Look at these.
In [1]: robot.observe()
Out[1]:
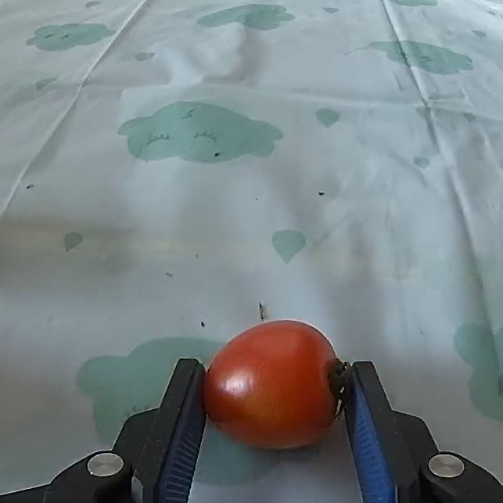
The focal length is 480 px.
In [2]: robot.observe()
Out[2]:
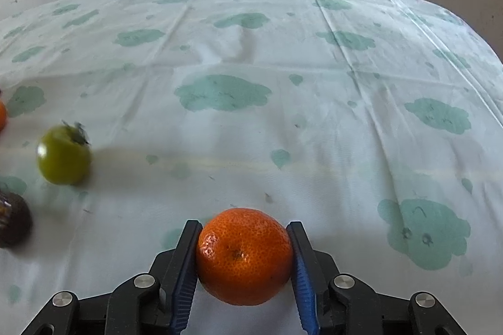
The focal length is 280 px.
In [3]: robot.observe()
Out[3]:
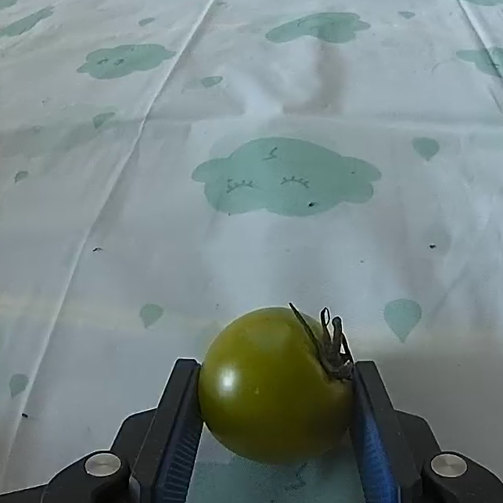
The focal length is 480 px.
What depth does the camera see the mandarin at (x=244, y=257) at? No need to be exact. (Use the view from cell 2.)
4 inches.

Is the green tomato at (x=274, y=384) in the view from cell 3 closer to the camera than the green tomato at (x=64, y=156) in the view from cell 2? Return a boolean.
True

